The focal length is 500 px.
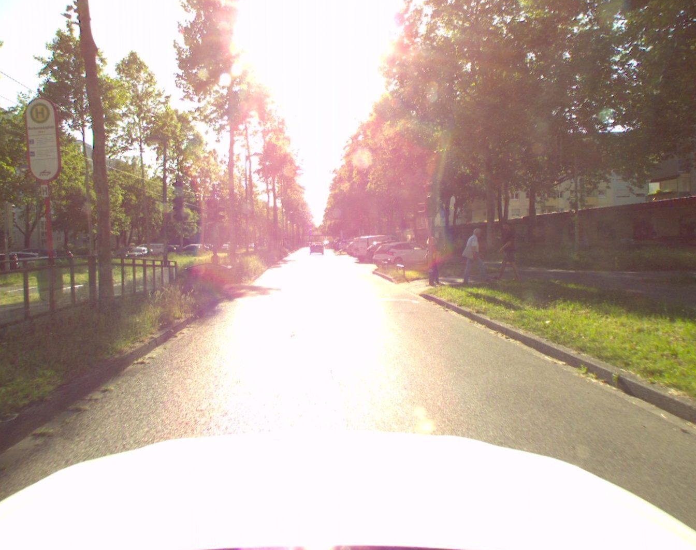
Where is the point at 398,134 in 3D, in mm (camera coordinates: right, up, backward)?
(3270, 9524, -34122)

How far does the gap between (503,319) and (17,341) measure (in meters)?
7.41

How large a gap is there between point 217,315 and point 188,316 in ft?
3.55

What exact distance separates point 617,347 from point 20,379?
6542mm

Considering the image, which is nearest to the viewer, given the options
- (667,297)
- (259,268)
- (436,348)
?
(436,348)

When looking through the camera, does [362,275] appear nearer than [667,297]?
No

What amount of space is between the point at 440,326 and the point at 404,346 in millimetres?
1878

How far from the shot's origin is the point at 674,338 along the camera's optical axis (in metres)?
6.70

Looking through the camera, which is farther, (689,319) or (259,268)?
(259,268)

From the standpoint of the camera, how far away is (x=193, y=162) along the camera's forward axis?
2264 inches

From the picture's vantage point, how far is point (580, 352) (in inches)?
256

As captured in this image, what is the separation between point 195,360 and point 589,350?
4913 millimetres

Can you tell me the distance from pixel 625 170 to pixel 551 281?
87.6 feet

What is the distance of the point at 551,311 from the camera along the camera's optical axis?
30.1 feet

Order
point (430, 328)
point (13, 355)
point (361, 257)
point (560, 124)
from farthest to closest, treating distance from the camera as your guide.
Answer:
point (361, 257), point (560, 124), point (430, 328), point (13, 355)

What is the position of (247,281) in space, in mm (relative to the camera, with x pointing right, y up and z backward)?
(-3946, -226, -19094)

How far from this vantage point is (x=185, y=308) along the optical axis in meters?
10.0

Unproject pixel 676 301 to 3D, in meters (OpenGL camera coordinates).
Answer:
(5.89, -0.43, -9.71)

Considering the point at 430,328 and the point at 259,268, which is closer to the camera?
the point at 430,328

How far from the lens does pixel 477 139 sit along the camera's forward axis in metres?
32.9

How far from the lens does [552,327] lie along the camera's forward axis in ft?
25.6

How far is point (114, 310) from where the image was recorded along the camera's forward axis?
7.86 metres

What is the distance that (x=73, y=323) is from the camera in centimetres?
726
